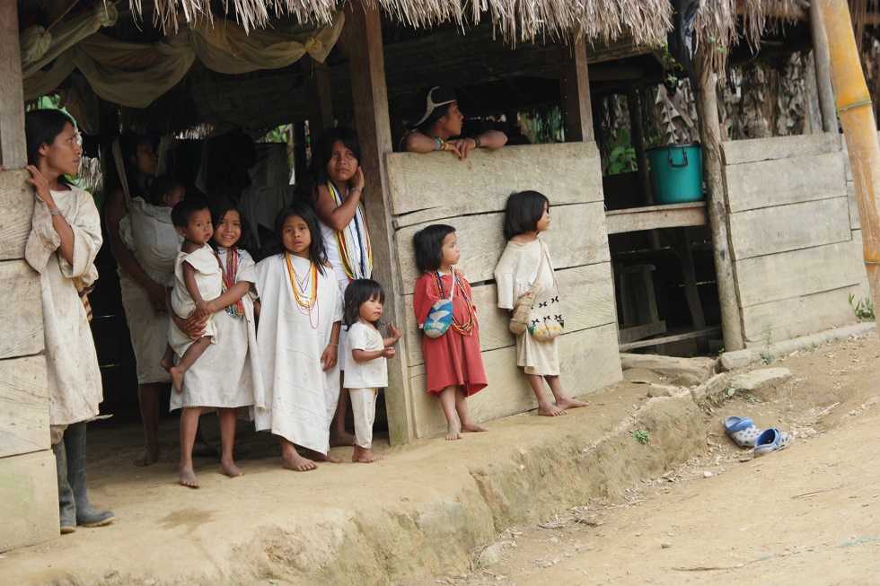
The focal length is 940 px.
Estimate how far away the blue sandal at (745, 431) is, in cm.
594.9
